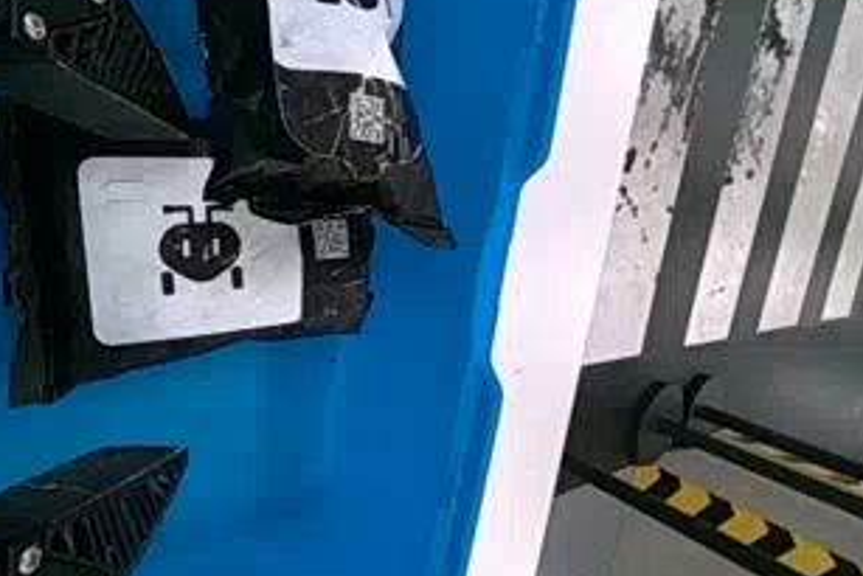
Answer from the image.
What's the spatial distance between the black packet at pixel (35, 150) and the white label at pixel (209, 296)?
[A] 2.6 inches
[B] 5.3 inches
A
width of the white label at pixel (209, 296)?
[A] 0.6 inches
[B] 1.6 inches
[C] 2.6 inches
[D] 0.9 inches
C
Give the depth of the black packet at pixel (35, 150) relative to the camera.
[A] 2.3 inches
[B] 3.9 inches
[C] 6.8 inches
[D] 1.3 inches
C
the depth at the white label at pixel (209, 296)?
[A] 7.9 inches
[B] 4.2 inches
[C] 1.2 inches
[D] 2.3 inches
A
